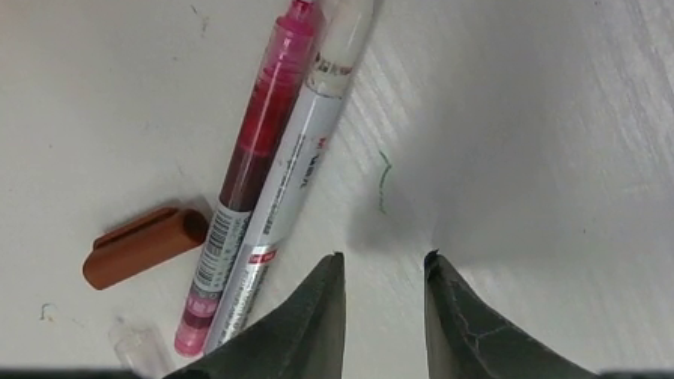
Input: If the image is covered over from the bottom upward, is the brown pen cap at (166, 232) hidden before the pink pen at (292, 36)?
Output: Yes
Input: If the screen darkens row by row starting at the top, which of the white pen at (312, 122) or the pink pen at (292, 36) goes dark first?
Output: The pink pen
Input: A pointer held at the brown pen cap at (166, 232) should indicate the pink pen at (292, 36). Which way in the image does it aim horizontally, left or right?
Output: Right
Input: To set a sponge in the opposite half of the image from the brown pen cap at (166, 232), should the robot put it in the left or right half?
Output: Right
